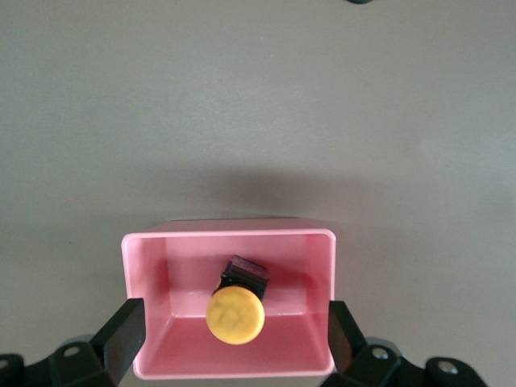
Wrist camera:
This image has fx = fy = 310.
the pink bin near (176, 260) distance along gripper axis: 5 inches
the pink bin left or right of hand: left
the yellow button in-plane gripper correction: left 0 inches and down 1 inch
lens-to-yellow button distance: 8 inches
